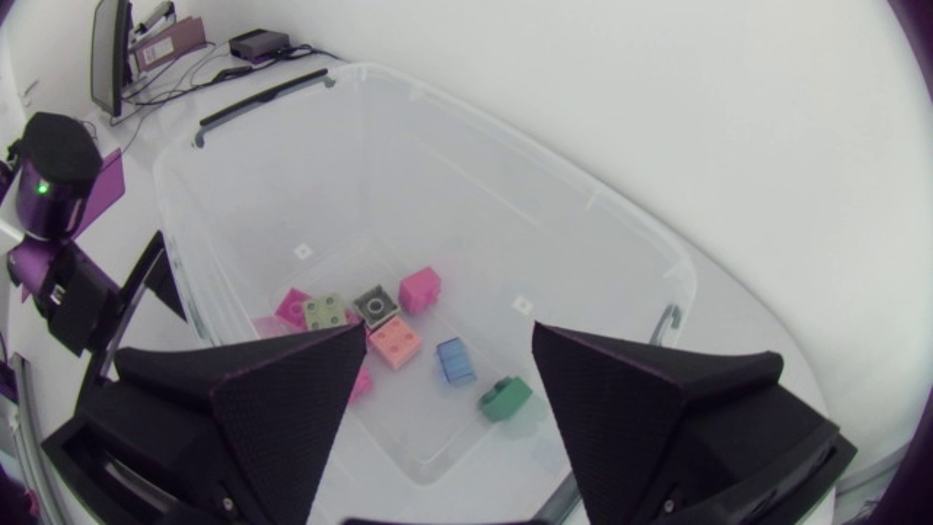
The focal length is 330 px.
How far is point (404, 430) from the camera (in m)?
0.231
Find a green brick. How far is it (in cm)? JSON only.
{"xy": [503, 400], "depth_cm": 22.2}
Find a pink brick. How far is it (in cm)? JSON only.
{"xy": [419, 286], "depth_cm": 27.8}
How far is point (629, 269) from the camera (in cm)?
16.3
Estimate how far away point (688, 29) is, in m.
0.260
